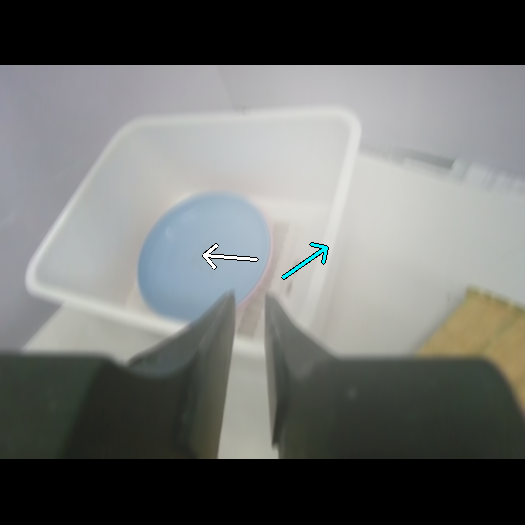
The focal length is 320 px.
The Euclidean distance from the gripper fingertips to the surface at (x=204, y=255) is 32.5 centimeters.
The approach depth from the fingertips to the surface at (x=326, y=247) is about 10.2 centimeters.
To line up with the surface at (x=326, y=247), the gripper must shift right.
